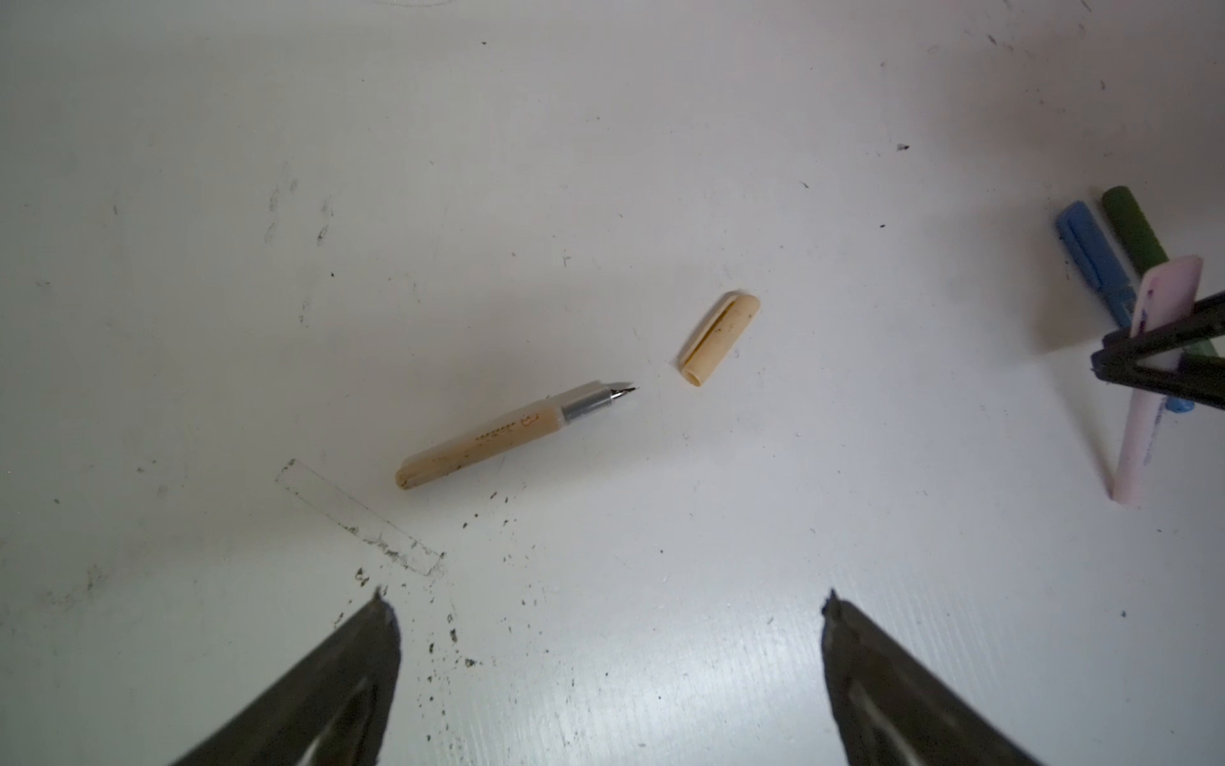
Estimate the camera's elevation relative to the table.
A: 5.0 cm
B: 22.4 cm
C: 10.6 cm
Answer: B
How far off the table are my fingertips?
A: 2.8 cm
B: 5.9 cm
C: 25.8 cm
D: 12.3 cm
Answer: D
